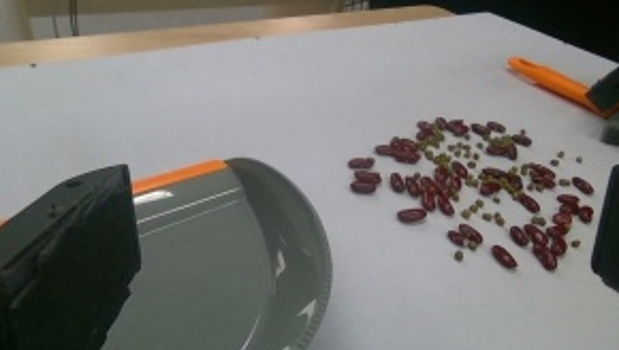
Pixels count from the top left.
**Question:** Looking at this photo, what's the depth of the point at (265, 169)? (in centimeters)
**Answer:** 24.0 cm

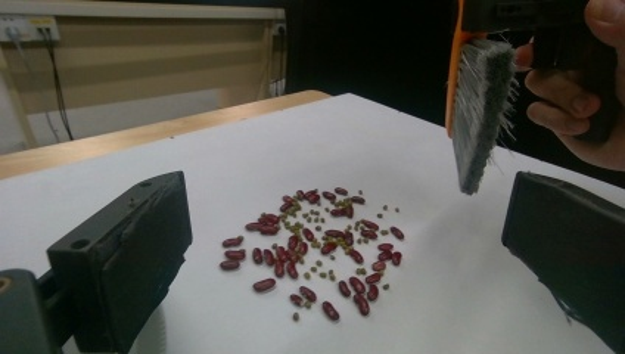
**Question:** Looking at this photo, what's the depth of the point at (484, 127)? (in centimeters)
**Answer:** 21.8 cm

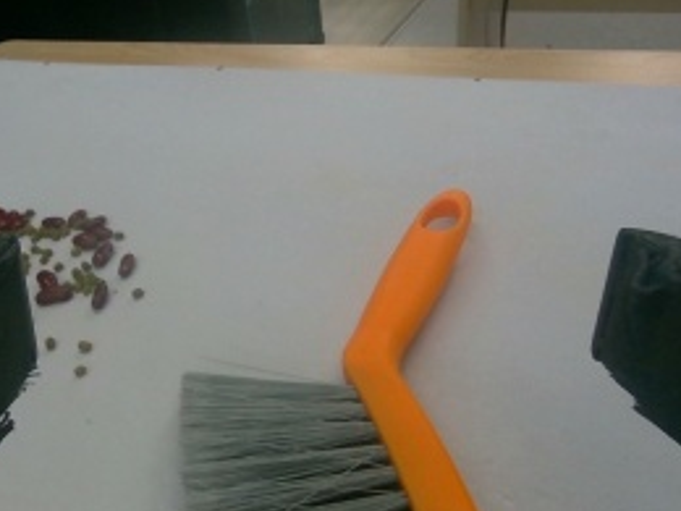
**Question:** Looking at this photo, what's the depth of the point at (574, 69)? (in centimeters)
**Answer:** 41.8 cm

